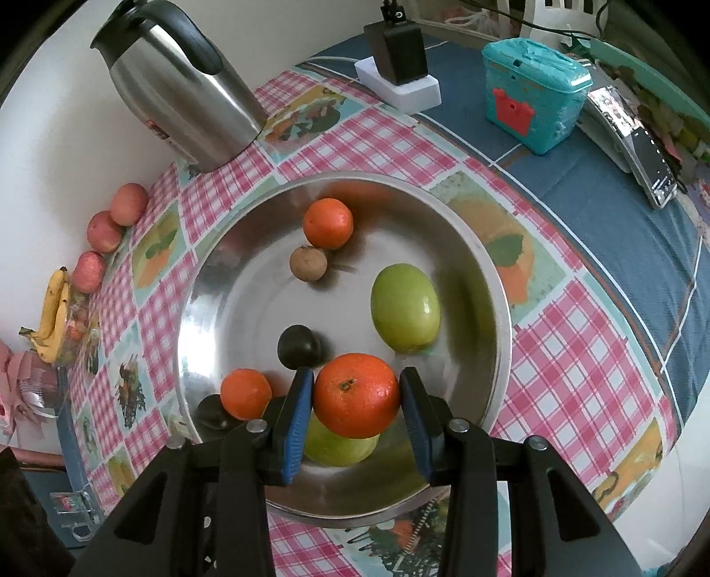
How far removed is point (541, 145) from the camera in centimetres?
16.0

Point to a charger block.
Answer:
[399, 66]

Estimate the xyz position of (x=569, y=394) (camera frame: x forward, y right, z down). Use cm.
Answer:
(12.4, 13.5, 5.6)

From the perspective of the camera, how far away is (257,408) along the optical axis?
162 mm

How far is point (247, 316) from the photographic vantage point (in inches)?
8.19

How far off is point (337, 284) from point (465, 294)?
8.8 cm

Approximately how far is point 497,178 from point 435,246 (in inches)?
3.50

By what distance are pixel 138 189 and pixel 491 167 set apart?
1.596 feet

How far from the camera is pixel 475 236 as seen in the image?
0.14 metres

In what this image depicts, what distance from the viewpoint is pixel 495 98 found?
0.16 meters

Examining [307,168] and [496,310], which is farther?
[307,168]

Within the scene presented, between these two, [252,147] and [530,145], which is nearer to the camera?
[530,145]

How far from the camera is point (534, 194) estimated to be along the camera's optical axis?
164 mm

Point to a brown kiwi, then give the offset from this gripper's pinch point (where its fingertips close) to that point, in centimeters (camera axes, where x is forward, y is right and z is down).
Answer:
[308, 264], offset (4.9, -3.1, -6.4)

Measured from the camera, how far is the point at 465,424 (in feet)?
0.24

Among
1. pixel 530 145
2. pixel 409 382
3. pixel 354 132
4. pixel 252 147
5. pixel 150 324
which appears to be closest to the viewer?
pixel 409 382

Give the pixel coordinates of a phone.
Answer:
(639, 146)

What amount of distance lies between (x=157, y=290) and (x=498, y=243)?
1.135ft

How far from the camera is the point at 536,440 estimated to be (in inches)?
2.39

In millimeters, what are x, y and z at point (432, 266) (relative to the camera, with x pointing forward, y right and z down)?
(168, 50, -25)

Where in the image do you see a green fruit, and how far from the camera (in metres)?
[338,445], 0.131 metres

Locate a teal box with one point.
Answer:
[534,96]
